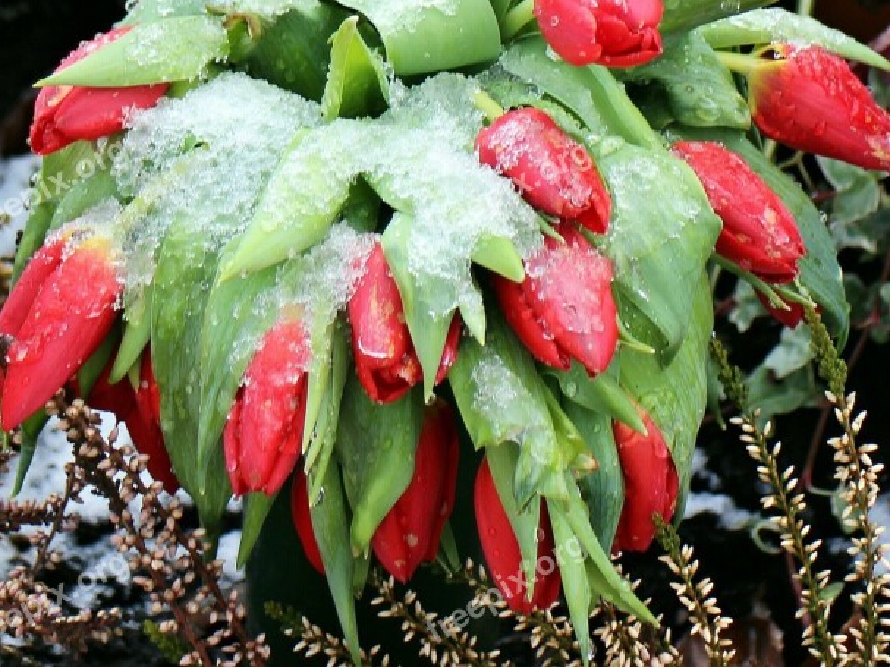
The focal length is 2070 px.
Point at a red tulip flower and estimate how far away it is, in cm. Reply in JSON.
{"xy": [56, 323], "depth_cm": 60.7}
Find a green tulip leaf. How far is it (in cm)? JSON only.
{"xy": [185, 364], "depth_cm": 61.1}
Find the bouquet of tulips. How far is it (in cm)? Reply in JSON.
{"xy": [439, 219], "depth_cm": 58.1}
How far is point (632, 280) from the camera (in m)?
0.60
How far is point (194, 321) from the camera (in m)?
0.61
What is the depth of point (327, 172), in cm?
59.2
